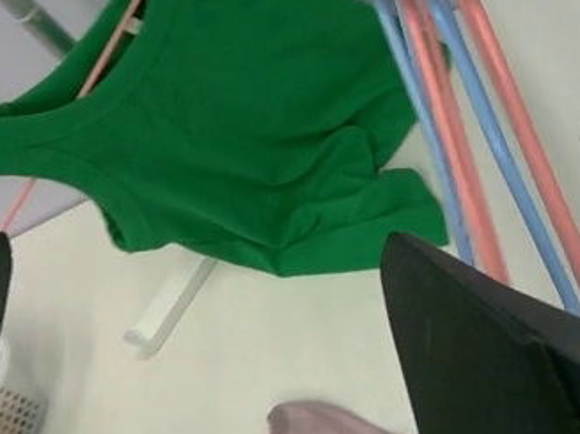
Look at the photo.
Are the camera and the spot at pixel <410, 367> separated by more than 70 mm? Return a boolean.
true
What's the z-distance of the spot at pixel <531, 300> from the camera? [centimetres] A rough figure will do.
11 cm
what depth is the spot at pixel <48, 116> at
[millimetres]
480 mm
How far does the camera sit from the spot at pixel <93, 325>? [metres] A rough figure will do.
0.80 m
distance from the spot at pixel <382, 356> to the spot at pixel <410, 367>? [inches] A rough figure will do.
19 in
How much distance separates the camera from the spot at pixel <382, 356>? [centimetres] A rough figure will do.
61 cm
